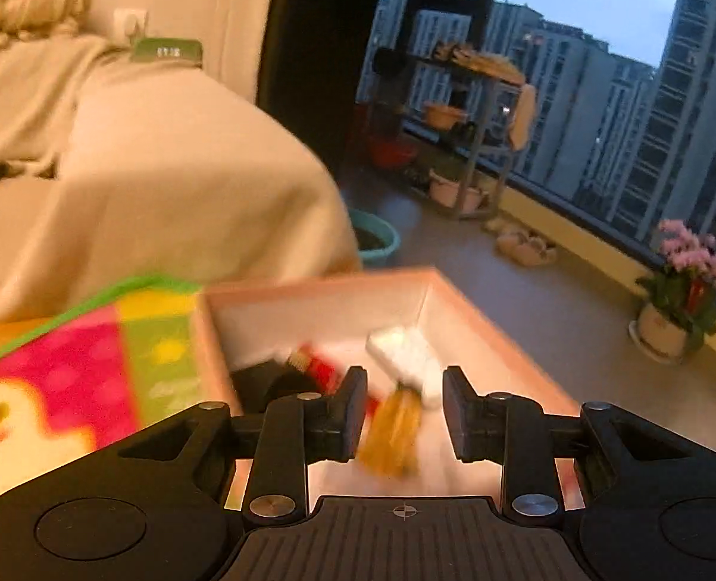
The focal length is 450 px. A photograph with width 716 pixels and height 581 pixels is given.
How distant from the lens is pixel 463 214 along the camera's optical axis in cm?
222.5

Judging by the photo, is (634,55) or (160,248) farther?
(634,55)

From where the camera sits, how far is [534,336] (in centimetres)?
144.1

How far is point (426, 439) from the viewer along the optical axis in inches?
11.08

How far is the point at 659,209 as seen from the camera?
177.4cm

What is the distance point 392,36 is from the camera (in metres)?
2.90

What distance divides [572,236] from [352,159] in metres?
1.47

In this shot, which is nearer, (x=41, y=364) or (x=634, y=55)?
(x=41, y=364)

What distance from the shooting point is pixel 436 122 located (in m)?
2.24

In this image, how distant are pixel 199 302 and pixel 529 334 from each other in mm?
1371

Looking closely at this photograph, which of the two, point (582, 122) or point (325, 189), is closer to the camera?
point (325, 189)

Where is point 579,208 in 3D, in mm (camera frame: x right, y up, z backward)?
(1169, 430, -2129)

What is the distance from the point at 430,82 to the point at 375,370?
2.67 meters

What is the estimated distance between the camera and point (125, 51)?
734 millimetres

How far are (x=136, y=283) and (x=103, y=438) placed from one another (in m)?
0.16

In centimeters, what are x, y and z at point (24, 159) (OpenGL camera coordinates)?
(-67.0, 24.3, -67.0)

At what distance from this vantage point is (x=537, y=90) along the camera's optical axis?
1936 mm
